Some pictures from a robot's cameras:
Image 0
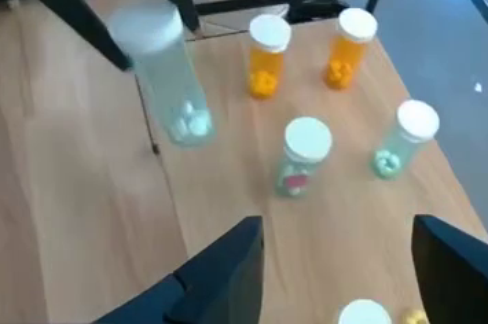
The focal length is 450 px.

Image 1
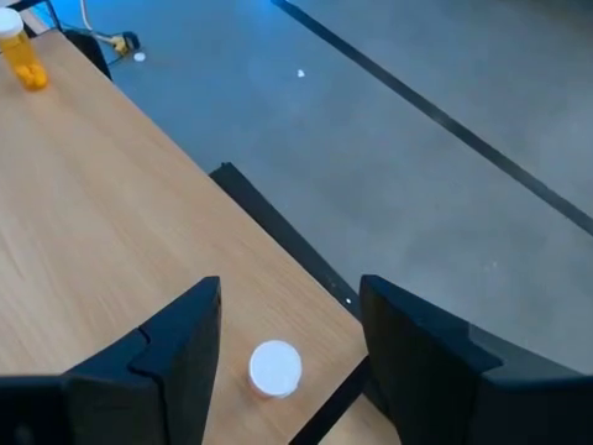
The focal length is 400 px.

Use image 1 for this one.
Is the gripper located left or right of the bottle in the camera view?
right
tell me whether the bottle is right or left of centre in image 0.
left
